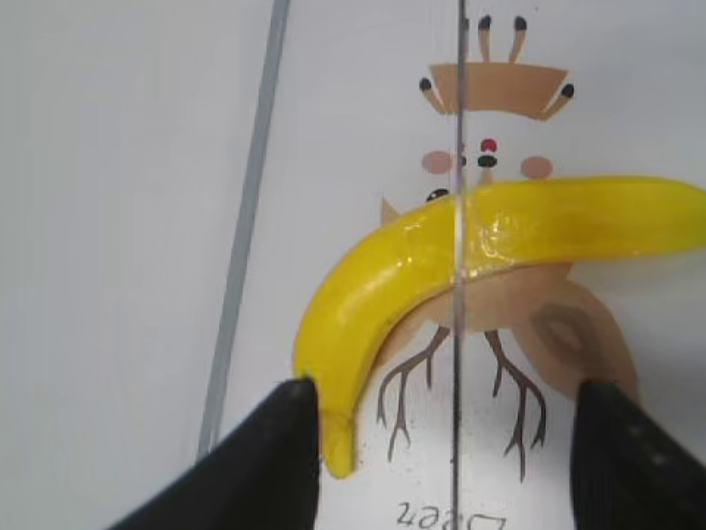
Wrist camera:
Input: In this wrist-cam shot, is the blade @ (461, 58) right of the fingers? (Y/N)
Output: Y
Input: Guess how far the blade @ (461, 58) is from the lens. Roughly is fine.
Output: 13 inches
